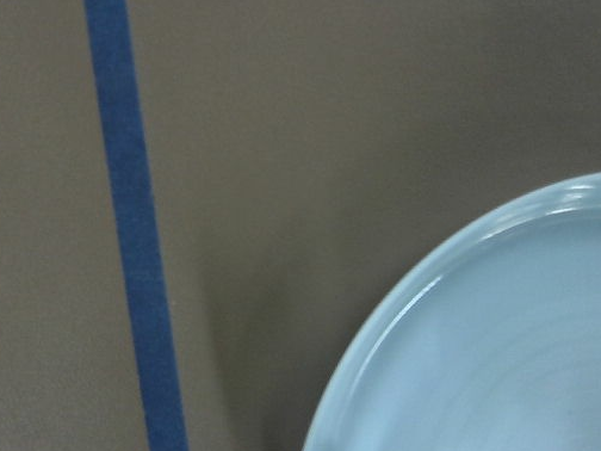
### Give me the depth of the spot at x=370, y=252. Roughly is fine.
16 centimeters.

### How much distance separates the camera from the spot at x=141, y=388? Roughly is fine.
15 centimeters.

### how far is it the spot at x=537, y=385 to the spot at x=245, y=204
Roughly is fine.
10 centimeters.

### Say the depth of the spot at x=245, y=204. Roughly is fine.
15 centimeters.

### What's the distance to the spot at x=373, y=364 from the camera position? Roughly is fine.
16 centimeters.

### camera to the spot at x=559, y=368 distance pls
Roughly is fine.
17 centimeters.

